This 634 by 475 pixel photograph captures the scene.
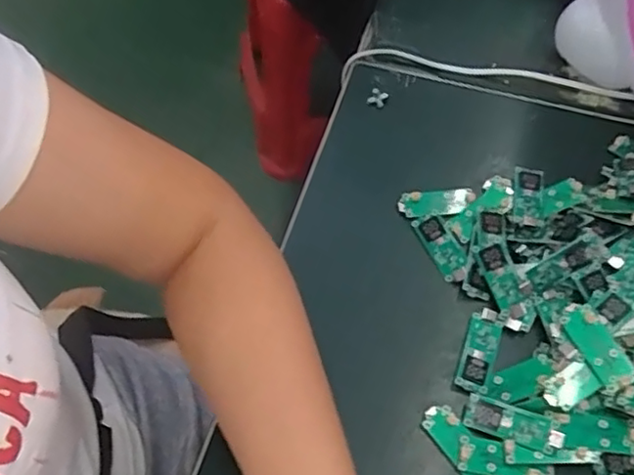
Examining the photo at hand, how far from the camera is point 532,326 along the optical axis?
0.380 meters

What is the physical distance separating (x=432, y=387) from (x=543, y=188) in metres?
0.156

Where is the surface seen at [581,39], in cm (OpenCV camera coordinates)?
(19.3, -14.5, 45.2)

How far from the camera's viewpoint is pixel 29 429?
238 millimetres

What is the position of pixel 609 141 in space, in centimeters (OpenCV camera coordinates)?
(21.5, -7.1, 45.5)

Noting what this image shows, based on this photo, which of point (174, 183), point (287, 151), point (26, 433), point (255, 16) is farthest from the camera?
point (287, 151)

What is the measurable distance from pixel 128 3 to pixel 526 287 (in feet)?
6.105

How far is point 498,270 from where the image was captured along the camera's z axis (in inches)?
15.20

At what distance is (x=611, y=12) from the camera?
42.5 cm

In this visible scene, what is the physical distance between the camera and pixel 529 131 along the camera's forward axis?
0.476 meters

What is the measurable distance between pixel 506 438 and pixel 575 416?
0.130 feet

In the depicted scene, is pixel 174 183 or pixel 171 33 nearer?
pixel 174 183

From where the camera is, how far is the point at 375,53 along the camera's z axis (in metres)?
0.481

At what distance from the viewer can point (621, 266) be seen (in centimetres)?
36.8

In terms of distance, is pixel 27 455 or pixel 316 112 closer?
pixel 27 455

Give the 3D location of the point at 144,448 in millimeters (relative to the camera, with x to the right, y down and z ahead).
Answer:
(-128, 157, 461)

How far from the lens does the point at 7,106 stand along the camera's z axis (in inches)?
9.75

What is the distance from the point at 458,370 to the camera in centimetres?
36.6

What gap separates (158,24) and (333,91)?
41.87 inches

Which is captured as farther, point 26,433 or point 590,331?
point 590,331

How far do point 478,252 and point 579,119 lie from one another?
0.156 meters

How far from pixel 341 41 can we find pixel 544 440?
2.391 ft

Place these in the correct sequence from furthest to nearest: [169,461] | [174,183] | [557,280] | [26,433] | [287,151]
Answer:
[287,151], [169,461], [557,280], [174,183], [26,433]
